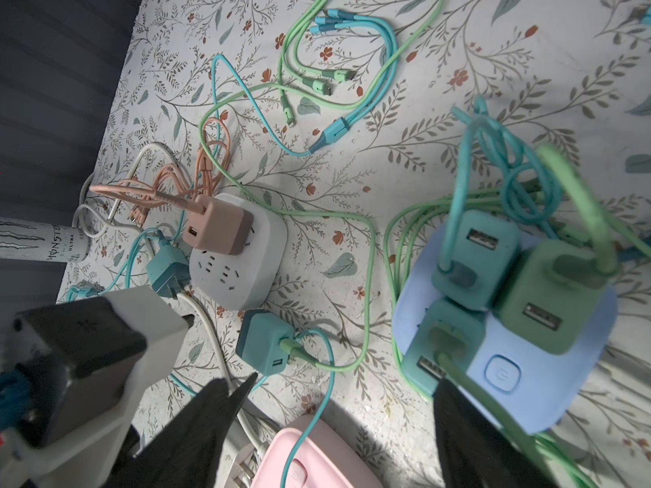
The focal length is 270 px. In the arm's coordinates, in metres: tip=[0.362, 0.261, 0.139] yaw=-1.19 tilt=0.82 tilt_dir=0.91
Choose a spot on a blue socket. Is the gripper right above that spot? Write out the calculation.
Blue socket: pixel (554, 380)
Spot straight below the gripper: (400, 350)
Error right in the picture ≈ 0.080 m
Error up in the picture ≈ -0.008 m
Picture right, in the arm's axes = (cos(yaw), sin(yaw)) = (cos(-1.19), sin(-1.19)) = (0.372, -0.928)
Picture up, in the arm's axes = (-sin(yaw), cos(yaw)) = (0.928, 0.372)
Move = error right × picture right + error up × picture up = 0.080 × (0.372, -0.928) + (-0.008) × (0.928, 0.372) = (0.022, -0.077) m
New position = tip + move = (0.362, 0.261) + (0.022, -0.077) = (0.384, 0.184) m
Length of the move = √(0.022² + (-0.077)²) = 0.080 m
Lined up (within 0.02 m)? 0.080 ≥ 0.02, so no
